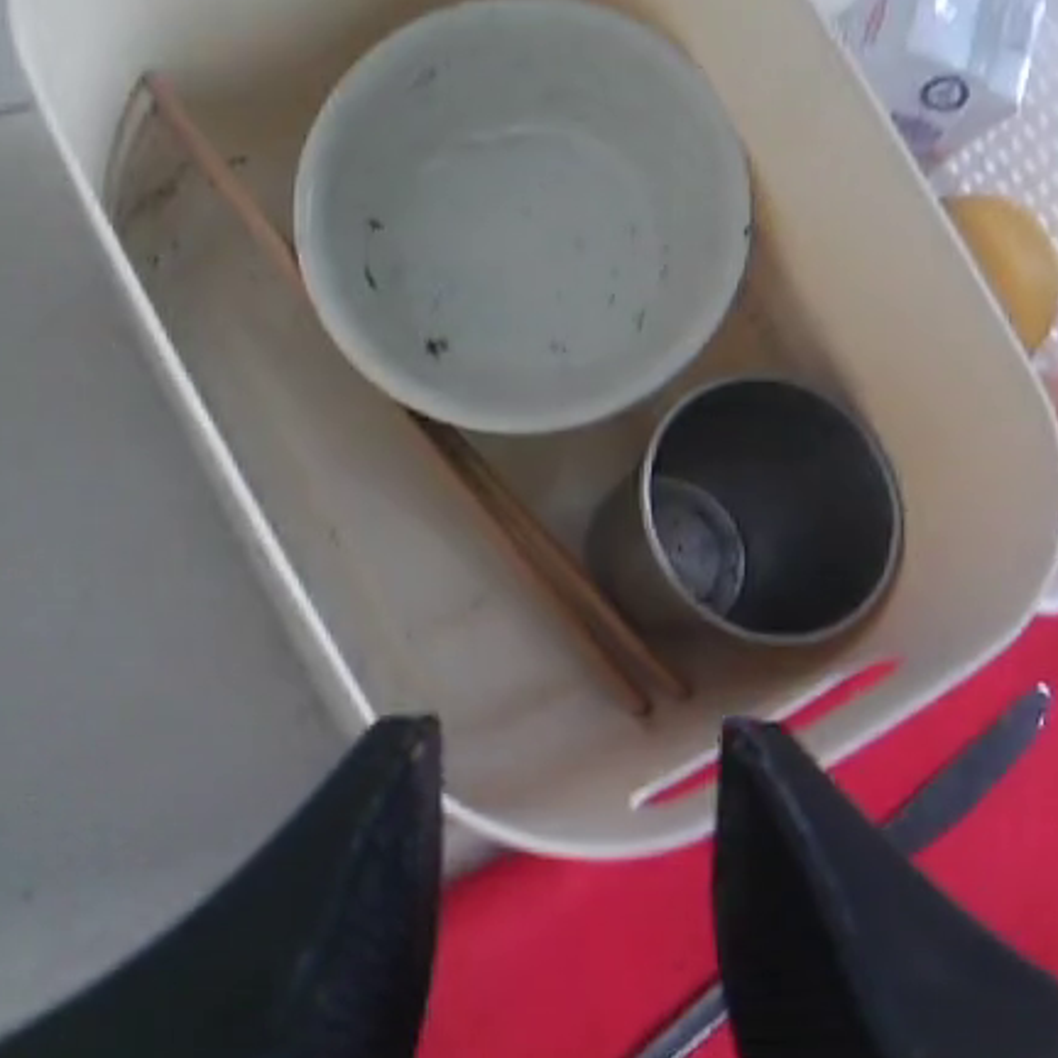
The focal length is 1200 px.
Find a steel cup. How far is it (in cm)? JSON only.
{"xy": [770, 510], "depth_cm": 38.3}
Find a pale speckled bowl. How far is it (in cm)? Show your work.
Pixel: (525, 209)
Opposite edges: (295, 215), (750, 215)
Size in pixels = 750 - 295 = 455 px
True size ≈ 12.8 cm
Depth = focal length × true size / size in pixels = 1200 × 12.8 / 455 = 33.8 cm
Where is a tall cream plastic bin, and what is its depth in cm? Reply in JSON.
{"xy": [941, 420], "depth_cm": 31.6}
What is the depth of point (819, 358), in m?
0.350
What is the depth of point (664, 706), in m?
0.369
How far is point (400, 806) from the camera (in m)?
0.104
